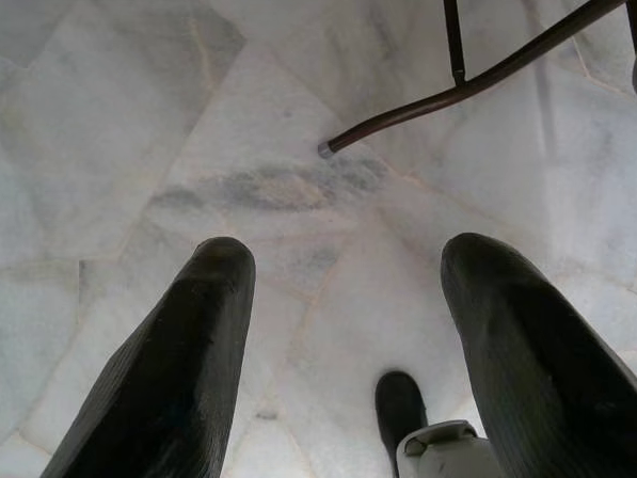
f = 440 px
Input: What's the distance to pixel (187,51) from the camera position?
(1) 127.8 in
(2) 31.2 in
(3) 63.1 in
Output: 2
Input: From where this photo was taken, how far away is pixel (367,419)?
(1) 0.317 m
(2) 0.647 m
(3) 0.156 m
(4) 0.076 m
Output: 2
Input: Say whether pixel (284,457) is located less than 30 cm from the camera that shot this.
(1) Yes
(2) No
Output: 2
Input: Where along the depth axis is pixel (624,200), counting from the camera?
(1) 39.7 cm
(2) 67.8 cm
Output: 2
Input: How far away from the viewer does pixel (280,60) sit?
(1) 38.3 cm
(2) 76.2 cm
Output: 2
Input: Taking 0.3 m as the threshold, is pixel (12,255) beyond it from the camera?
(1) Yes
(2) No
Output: 1
